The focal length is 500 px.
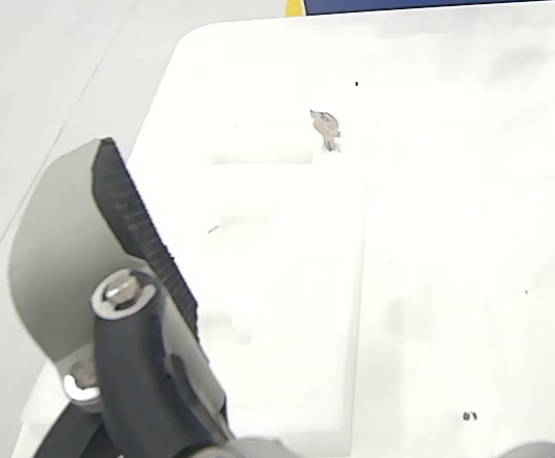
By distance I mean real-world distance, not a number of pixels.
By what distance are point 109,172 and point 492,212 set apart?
0.379m

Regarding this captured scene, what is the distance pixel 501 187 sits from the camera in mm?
430

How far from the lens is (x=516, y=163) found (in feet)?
1.454

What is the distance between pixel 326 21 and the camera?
2.158ft

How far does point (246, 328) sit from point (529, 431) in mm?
202

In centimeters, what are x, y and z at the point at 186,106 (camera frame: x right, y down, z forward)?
(-10.3, -14.0, 59.3)

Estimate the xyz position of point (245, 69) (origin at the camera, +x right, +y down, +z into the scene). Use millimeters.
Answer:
(-42, -196, 620)

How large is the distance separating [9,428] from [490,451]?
1.086 meters

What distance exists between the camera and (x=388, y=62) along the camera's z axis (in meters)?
0.576

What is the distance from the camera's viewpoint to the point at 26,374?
121.1 cm

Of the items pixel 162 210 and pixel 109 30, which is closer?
pixel 162 210

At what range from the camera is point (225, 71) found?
24.59 inches

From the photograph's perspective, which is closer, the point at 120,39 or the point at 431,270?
the point at 431,270

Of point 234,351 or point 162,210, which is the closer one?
point 234,351

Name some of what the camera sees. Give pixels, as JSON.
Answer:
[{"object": "key", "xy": [325, 126]}]

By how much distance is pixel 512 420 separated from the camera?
0.317 meters

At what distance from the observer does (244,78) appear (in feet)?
2.001

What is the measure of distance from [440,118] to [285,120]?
164mm
